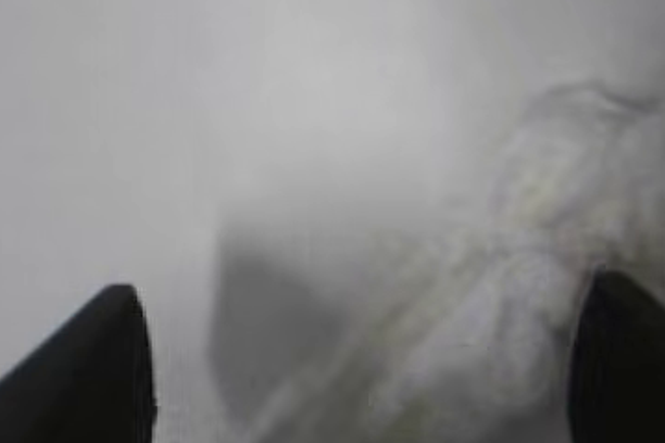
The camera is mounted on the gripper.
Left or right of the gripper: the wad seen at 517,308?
Right, as far as I can tell.
